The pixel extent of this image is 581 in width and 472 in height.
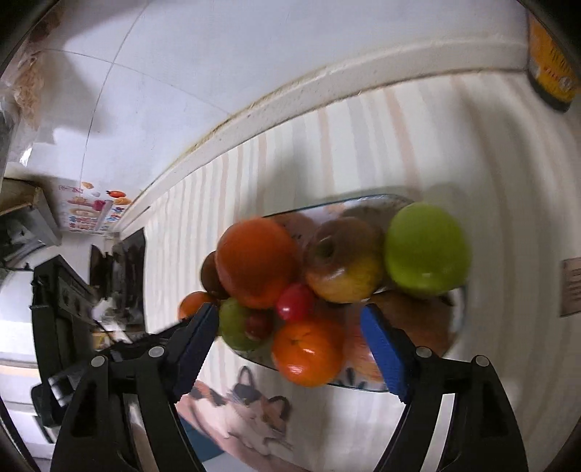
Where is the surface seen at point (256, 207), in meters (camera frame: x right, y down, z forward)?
(-0.043, -0.049, 0.277)

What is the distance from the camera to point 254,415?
24.8 cm

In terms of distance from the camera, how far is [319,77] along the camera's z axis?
0.618ft

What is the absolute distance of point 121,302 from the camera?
0.595 m

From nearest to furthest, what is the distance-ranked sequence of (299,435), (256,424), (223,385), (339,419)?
(339,419)
(299,435)
(256,424)
(223,385)

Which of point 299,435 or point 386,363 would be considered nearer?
point 386,363

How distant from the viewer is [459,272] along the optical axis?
92mm

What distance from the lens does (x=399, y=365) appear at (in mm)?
65

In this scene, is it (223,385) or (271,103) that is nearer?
(271,103)

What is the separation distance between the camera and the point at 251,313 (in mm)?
202

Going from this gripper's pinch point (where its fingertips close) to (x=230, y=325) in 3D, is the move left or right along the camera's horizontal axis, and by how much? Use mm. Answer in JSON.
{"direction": "left", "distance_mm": 58}

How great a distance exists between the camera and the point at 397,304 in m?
0.120

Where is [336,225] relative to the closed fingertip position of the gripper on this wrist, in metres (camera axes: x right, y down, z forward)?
(0.030, -0.050, 0.017)

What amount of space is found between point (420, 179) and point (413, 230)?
0.087 metres

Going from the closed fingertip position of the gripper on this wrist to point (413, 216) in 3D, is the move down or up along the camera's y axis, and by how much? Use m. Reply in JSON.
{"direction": "up", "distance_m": 0.053}

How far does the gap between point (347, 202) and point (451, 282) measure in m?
0.105

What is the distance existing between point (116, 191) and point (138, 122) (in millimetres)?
320

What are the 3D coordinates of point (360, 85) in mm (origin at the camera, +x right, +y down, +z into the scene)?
(78, -177, 191)

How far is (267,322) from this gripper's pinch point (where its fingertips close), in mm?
86

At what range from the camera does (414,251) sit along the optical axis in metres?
0.107

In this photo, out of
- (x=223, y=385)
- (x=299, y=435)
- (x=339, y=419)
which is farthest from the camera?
(x=223, y=385)

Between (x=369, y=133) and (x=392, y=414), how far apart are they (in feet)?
0.903

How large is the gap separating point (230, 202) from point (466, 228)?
0.950 ft

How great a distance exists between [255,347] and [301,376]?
7.1cm

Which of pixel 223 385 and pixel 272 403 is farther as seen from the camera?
pixel 223 385

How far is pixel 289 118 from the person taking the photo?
258mm

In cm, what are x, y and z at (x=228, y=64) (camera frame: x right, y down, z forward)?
(-6.5, -19.1, 17.2)
